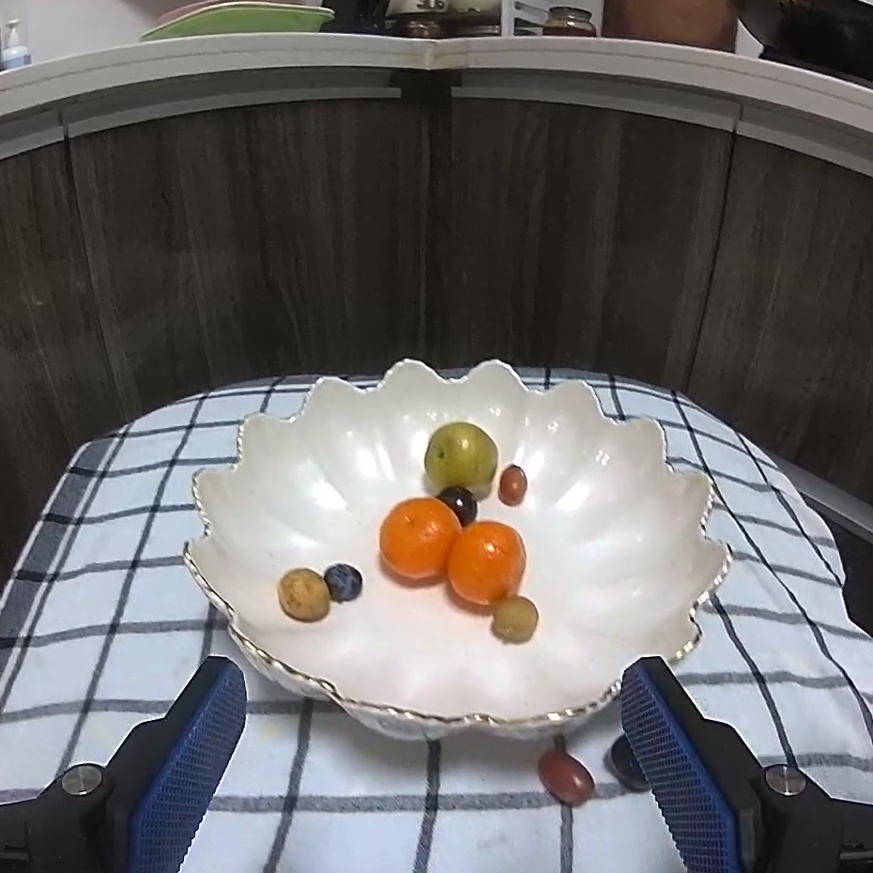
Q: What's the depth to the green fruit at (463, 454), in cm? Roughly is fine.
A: Depth: 36 cm.
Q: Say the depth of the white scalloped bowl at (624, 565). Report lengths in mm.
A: 327 mm, roughly.
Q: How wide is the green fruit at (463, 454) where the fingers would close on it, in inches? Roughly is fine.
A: 2 in wide.
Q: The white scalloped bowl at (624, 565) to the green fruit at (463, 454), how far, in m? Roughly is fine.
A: About 0.12 m apart.
